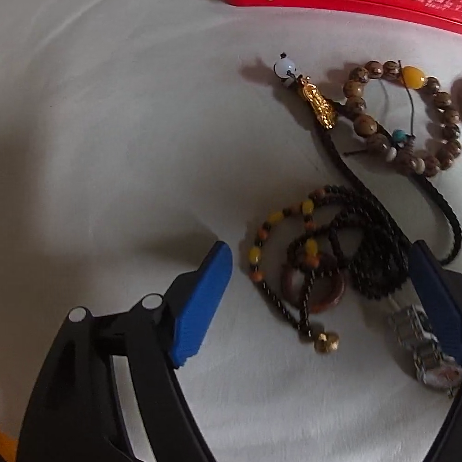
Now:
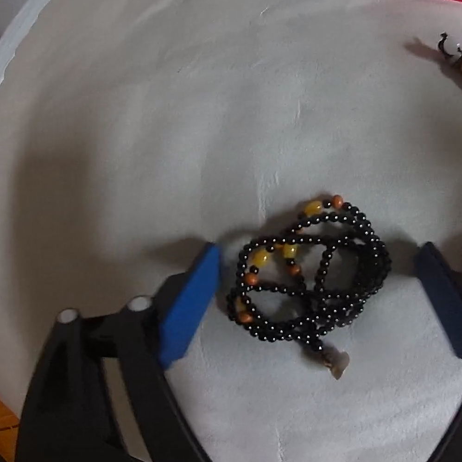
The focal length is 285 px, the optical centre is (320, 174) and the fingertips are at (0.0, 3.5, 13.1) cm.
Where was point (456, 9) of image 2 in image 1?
[322, 21]
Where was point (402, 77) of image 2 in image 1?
[224, 105]
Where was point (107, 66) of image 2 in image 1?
[13, 91]
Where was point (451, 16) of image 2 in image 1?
[310, 31]
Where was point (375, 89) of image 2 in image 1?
[195, 118]
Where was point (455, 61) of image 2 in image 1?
[290, 84]
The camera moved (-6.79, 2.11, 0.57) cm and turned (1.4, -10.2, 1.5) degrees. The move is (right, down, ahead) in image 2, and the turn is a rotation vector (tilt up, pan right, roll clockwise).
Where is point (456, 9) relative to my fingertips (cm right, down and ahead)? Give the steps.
In image 1: (322, 21)
Lens distortion: too large to triangulate
Depth by eye ≈ 16.4 cm
Right of the camera ≈ 9.9 cm
Down from the camera ≈ -12.0 cm
From the fingertips = (right, down, depth) - fingertips = (9.9, -12.0, 16.4) - (0.0, 3.5, 13.1) = (9.9, -15.5, 3.3) cm
Between the fingers? no
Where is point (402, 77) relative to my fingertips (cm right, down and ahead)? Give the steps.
In image 1: (224, 105)
Lens distortion: too large to triangulate
Depth by eye ≈ 14.1 cm
Right of the camera ≈ 4.4 cm
Down from the camera ≈ -5.2 cm
From the fingertips = (right, down, depth) - fingertips = (4.4, -5.2, 14.1) - (0.0, 3.5, 13.1) = (4.4, -8.7, 1.0) cm
Between the fingers? no
